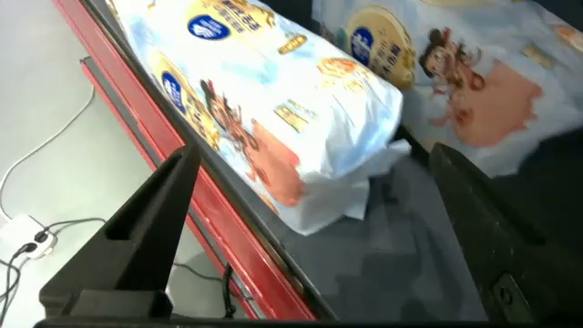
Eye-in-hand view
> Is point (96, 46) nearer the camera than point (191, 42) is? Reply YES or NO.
NO
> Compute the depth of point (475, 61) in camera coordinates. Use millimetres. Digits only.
185
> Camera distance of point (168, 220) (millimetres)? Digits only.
92
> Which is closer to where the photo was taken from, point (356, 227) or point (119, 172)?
point (356, 227)
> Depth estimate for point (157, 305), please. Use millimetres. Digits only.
63
